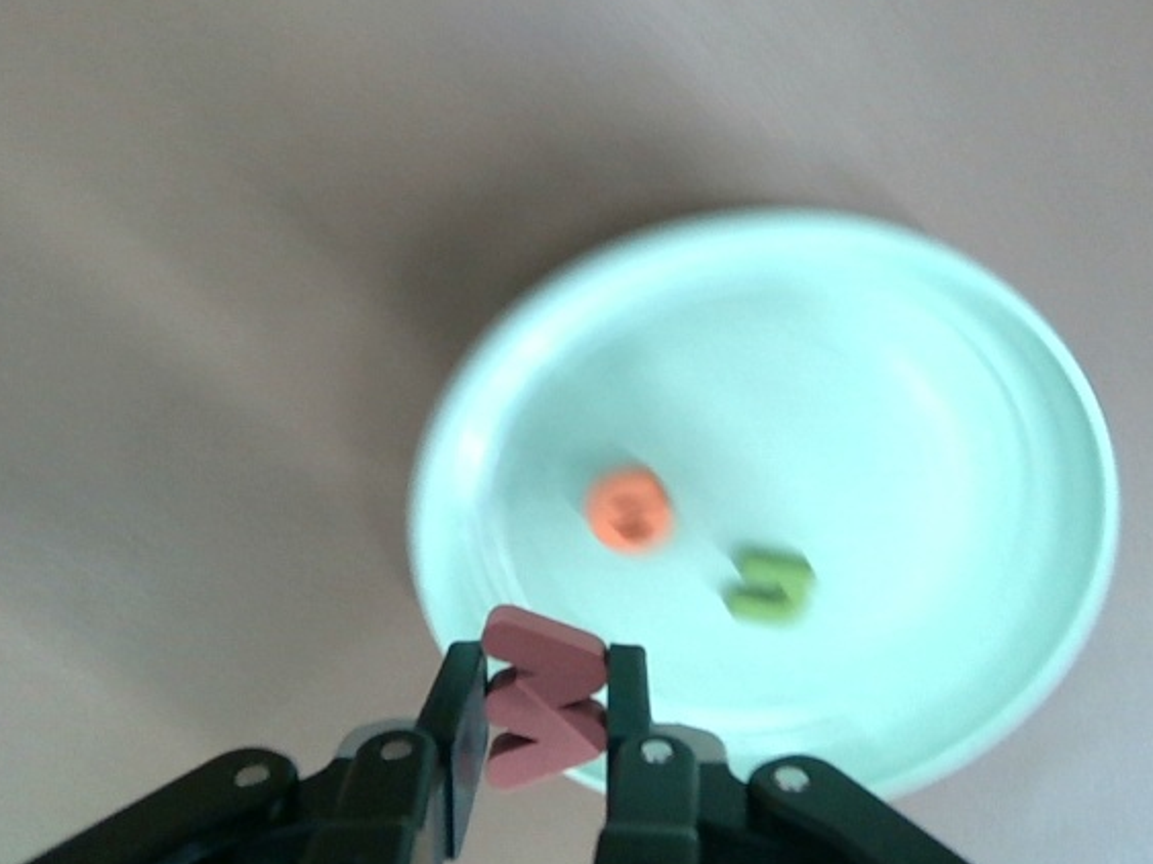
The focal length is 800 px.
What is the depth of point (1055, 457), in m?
0.225
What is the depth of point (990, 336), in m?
0.213
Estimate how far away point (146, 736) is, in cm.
29.5
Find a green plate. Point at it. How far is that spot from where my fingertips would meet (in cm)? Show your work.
Where the fingertips would meet: pixel (551, 691), depth ≈ 16.4 cm
Green plate: pixel (762, 502), depth ≈ 24.7 cm
Forward = object depth - fingertip depth = 24.7 - 16.4 = 8.3 cm
Right of the fingertips ≈ 6.0 cm
Down from the fingertips ≈ -2.9 cm
Distance = √(forward² + right² + down²) = √(8.3² + 6.0² + (-2.9)²) = 10.6 cm
